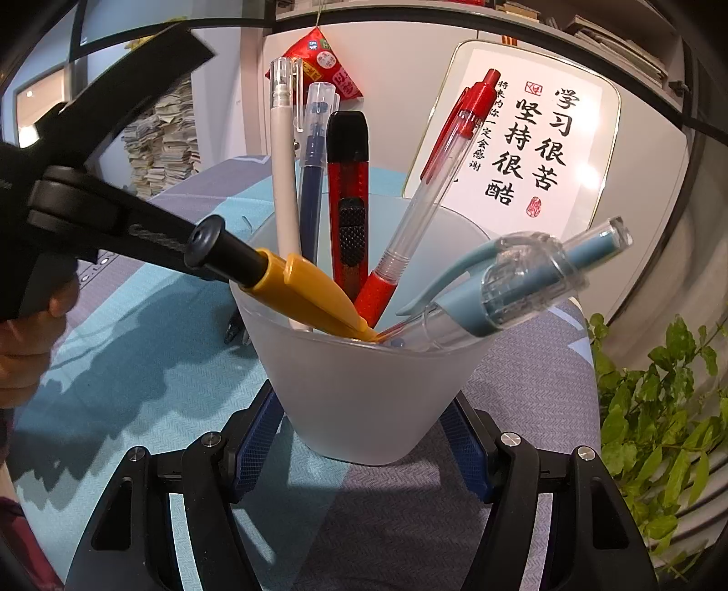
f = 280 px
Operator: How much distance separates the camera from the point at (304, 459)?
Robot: 4.6 inches
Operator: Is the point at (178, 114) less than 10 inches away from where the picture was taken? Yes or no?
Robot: No
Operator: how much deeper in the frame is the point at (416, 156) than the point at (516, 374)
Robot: 4.6 inches
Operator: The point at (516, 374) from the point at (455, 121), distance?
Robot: 5.7 inches
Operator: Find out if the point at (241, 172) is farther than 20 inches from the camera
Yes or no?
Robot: No
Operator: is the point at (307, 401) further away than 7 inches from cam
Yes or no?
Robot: No
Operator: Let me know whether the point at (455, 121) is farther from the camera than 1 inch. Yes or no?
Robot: Yes
